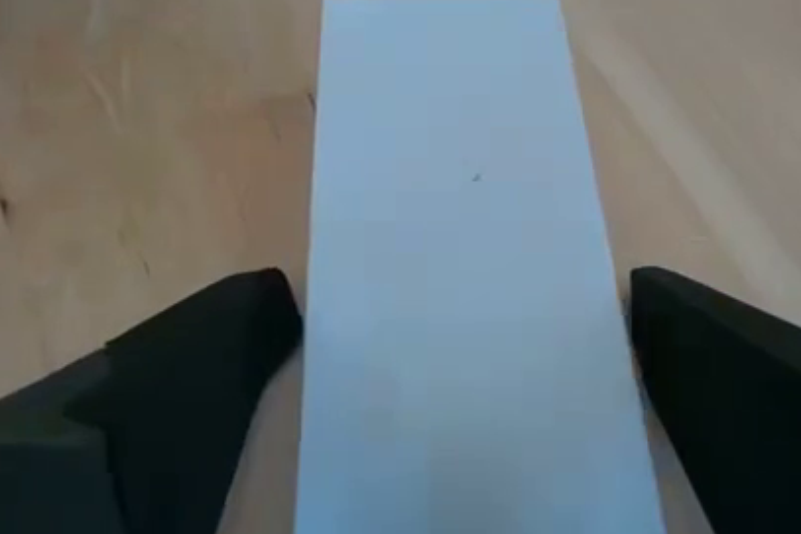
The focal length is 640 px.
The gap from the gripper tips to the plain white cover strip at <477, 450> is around 0.031 meters.
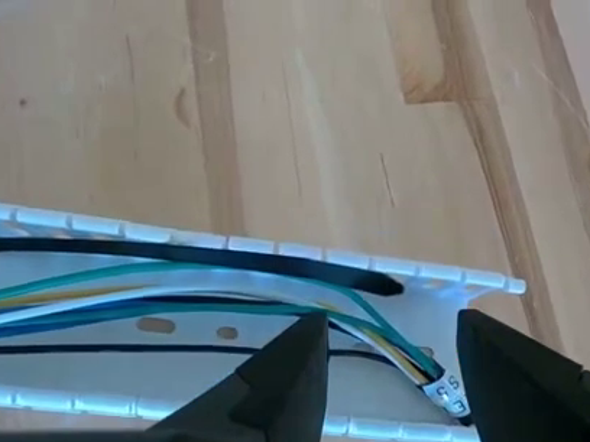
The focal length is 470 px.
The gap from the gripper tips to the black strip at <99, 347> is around 0.108 meters.
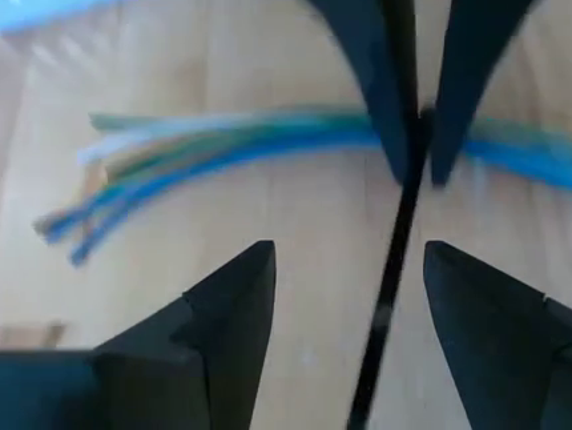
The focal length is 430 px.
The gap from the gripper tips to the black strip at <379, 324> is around 0.034 meters.
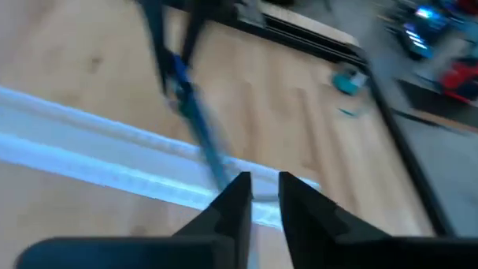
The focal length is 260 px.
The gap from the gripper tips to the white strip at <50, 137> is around 0.263 meters.
